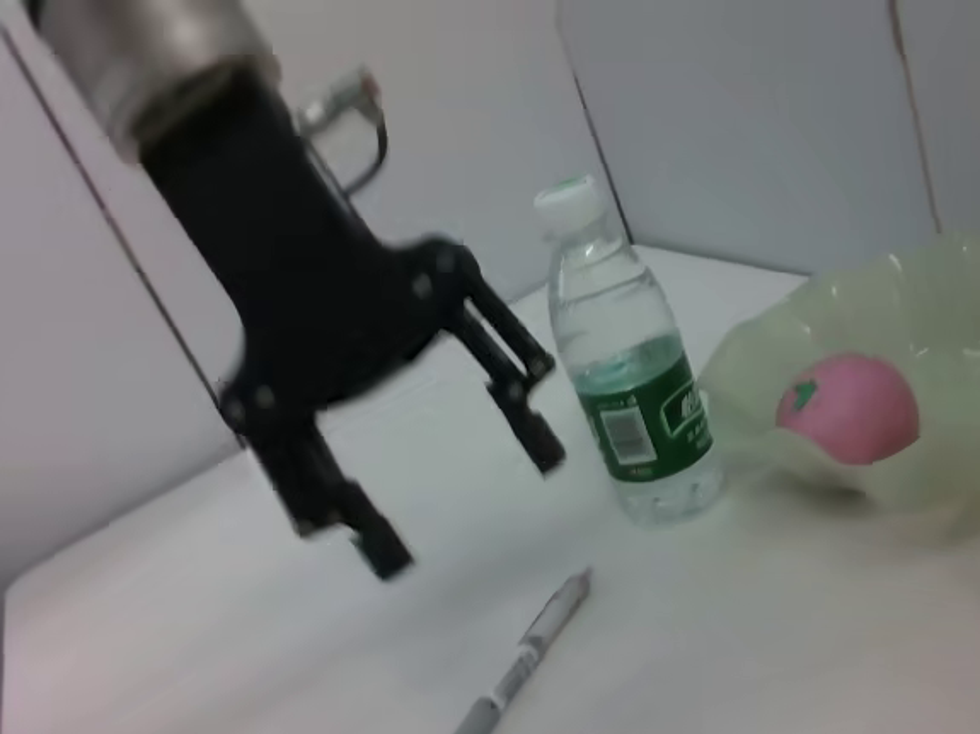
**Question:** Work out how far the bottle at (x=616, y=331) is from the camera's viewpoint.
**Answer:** roughly 49.1 centimetres

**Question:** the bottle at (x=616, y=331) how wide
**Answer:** roughly 5.8 centimetres

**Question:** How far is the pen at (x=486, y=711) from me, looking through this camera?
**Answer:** roughly 44.3 centimetres

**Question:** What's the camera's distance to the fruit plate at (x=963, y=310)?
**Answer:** roughly 56.3 centimetres

